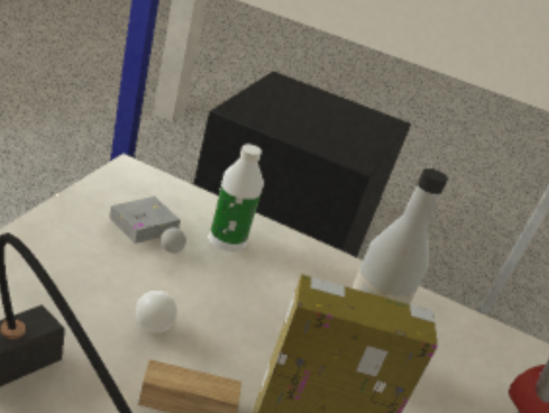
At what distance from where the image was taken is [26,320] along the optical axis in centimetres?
80.5

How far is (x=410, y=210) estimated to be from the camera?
0.859 m

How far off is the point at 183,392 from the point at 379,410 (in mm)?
223

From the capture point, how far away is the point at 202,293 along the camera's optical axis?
3.380ft

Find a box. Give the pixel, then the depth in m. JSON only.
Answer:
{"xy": [144, 220], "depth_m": 1.108}

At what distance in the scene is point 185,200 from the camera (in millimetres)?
1240

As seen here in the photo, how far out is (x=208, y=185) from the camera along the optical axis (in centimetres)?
240.7

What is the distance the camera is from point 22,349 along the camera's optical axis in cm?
77.6

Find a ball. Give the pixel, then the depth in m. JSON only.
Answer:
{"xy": [156, 311], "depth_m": 0.898}

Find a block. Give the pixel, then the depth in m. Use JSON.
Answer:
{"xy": [191, 392], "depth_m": 0.802}

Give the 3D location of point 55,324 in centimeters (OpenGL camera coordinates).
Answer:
(-26.3, -14.2, -81.3)

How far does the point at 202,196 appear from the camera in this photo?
1.266 meters

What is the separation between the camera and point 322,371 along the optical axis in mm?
744

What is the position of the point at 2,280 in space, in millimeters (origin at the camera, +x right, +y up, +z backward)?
(-300, -81, -745)
